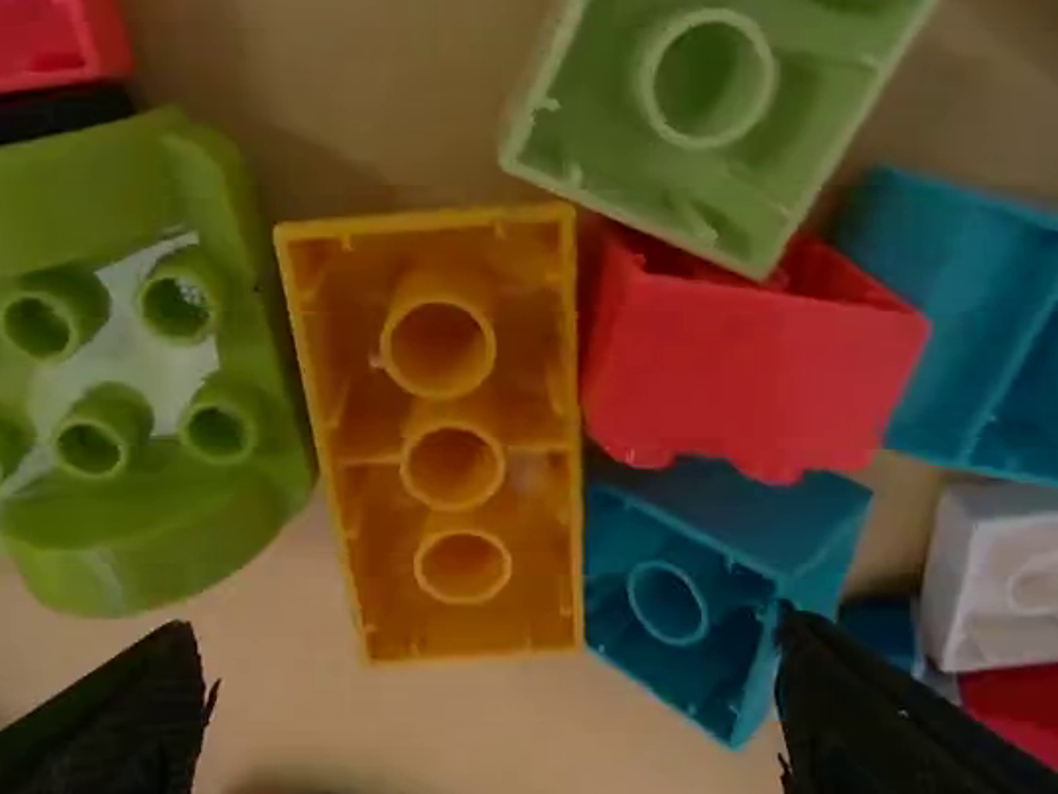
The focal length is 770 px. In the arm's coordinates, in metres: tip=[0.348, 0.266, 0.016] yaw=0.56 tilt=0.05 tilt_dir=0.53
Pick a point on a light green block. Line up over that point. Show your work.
Light green block: at (718, 79)
Spot straight below the gripper: (485, 586)
Error right in the picture ≈ 0.026 m
Error up in the picture ≈ 0.065 m
Picture right, in the arm's axes = (cos(yaw), sin(yaw)) = (cos(0.56), sin(0.56)) = (0.847, 0.531)
Picture up, in the arm's axes = (-sin(yaw), cos(yaw)) = (-0.531, 0.847)
Move = error right · picture right + error up · picture up = 0.026 · (0.847, 0.531) + 0.065 · (-0.531, 0.847) = (-0.012, 0.069) m
Target = tip + move = (0.348, 0.266) + (-0.012, 0.069) = (0.336, 0.335) m
Distance to move = √((-0.012)² + 0.069²) = 0.070 m
Lined up before the move (within 0.02 m)? 0.070 ≥ 0.02, so no
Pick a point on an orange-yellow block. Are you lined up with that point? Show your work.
Orange-yellow block: at (454, 436)
Spot straight below the gripper: (485, 586)
Error right in the picture ≈ -0.004 m
Error up in the picture ≈ 0.020 m
Picture right, in the arm's axes = (cos(yaw), sin(yaw)) = (cos(0.56), sin(0.56)) = (0.847, 0.531)
Picture up, in the arm's axes = (-sin(yaw), cos(yaw)) = (-0.531, 0.847)
Move = error right · picture right + error up · picture up = -0.004 · (0.847, 0.531) + 0.020 · (-0.531, 0.847) = (-0.014, 0.015) m
Target = tip + move = (0.348, 0.266) + (-0.014, 0.015) = (0.334, 0.281) m
Distance to move = √((-0.014)² + 0.015²) = 0.021 m
Lined up (within 0.02 m)? 0.021 ≥ 0.02, so no
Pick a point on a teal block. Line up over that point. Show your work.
Teal block: at (678, 574)
Spot straight below the gripper: (485, 586)
Error right in the picture ≈ 0.029 m
Error up in the picture ≈ -0.005 m
Picture right, in the arm's axes = (cos(yaw), sin(yaw)) = (cos(0.56), sin(0.56)) = (0.847, 0.531)
Picture up, in the arm's axes = (-sin(yaw), cos(yaw)) = (-0.531, 0.847)
Move = error right · picture right + error up · picture up = 0.029 · (0.847, 0.531) + (-0.005) · (-0.531, 0.847) = (0.027, 0.011) m
Target = tip + move = (0.348, 0.266) + (0.027, 0.011) = (0.375, 0.277) m
Distance to move = √(0.027² + 0.011²) = 0.029 m
Lined up before the move (within 0.02 m)? 0.029 ≥ 0.02, so no
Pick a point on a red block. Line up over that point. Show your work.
Red block: at (737, 365)
Spot straight below the gripper: (485, 586)
Error right in the picture ≈ 0.027 m
Error up in the picture ≈ 0.037 m
Picture right, in the arm's axes = (cos(yaw), sin(yaw)) = (cos(0.56), sin(0.56)) = (0.847, 0.531)
Picture up, in the arm's axes = (-sin(yaw), cos(yaw)) = (-0.531, 0.847)
Move = error right · picture right + error up · picture up = 0.027 · (0.847, 0.531) + 0.037 · (-0.531, 0.847) = (0.003, 0.046) m
Target = tip + move = (0.348, 0.266) + (0.003, 0.046) = (0.351, 0.312) m
Distance to move = √(0.003² + 0.046²) = 0.046 m
Lined up before the move (within 0.02 m)? 0.046 ≥ 0.02, so no
